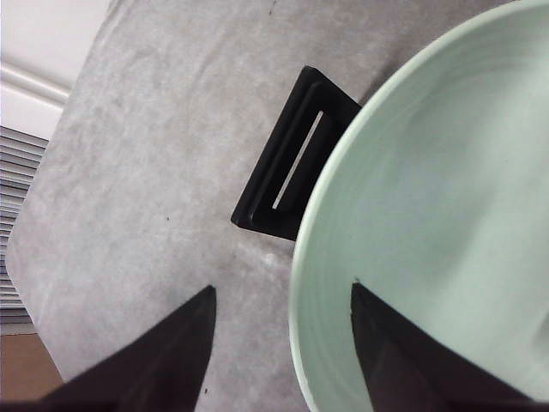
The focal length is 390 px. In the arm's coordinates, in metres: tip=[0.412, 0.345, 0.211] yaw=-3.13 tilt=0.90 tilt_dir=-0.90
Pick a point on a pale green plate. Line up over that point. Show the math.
Pale green plate: pixel (427, 209)
Spot straight below the gripper: (296, 299)
Offset right in the picture ≈ 0.032 m
Offset up in the picture ≈ 0.036 m
Picture right, in the arm's axes = (cos(yaw), sin(yaw)) = (cos(-3.13), sin(-3.13)) = (-1.000, -0.012)
Picture up, in the arm's axes = (-sin(yaw), cos(yaw)) = (0.012, -1.000)
Move = offset right × picture right + offset up × picture up = 0.032 × (-1.000, -0.012) + 0.036 × (0.012, -1.000) = (-0.032, -0.036) m
New position = tip + move = (0.412, 0.345) + (-0.032, -0.036) = (0.380, 0.309) m
Length of the move = √((-0.032)² + (-0.036)²) = 0.048 m
Lined up before the move (within 0.02 m)? 0.048 ≥ 0.02, so no
